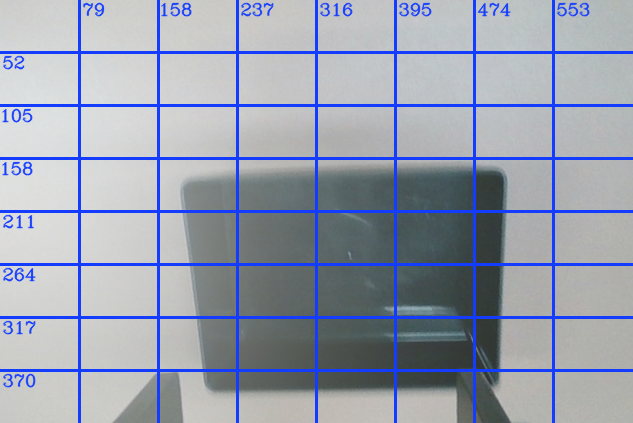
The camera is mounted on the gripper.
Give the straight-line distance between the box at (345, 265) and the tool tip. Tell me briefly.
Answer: Estimated at 0.415 m.
